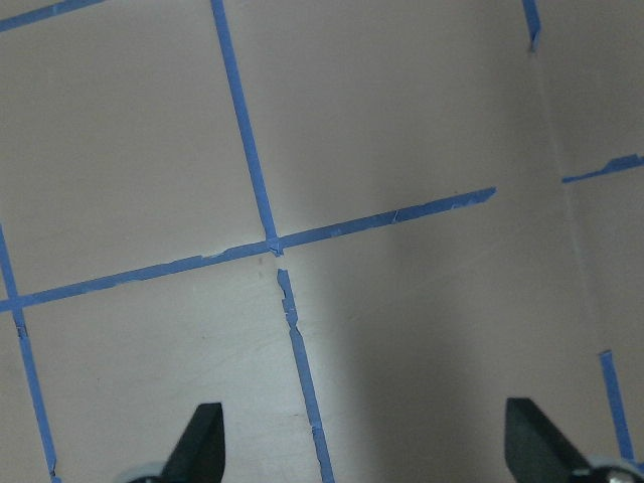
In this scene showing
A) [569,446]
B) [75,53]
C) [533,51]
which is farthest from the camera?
[75,53]

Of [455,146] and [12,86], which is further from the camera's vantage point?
[12,86]

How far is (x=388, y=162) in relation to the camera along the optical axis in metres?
0.382

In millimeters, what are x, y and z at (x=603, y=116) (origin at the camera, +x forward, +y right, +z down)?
(366, 219, -100)

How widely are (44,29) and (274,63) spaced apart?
205 millimetres

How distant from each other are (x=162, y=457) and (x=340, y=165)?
0.969ft

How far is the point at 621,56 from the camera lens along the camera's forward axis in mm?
363

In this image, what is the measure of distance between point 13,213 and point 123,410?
0.198m

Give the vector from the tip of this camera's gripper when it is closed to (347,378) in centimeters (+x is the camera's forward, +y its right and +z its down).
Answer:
(23.0, 0.7, 5.6)

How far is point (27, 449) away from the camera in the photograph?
41.7 cm

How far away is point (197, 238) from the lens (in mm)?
397

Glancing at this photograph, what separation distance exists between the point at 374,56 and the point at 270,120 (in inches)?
3.92

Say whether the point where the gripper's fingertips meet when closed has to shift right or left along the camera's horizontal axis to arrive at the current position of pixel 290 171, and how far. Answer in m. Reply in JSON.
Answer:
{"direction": "left", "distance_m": 0.041}

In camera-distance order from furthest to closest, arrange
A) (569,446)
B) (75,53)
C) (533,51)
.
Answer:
(75,53) → (533,51) → (569,446)

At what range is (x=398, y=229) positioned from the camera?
0.383 metres

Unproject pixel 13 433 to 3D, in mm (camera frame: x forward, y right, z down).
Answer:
(418, -280, 171)

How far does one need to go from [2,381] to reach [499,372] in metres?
0.433

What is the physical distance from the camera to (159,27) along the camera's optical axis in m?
0.394

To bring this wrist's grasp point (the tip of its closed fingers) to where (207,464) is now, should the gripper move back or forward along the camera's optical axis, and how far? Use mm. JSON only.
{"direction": "back", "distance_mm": 33}

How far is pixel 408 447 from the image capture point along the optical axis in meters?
0.388

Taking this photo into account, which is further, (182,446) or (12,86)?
(12,86)

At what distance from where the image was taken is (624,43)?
1.190 feet

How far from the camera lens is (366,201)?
38.4cm

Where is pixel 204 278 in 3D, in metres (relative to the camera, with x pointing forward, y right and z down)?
(0.398, -0.102, 0.030)

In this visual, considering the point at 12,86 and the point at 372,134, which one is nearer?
the point at 372,134

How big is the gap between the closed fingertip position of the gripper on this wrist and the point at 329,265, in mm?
232

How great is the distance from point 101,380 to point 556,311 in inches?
15.33
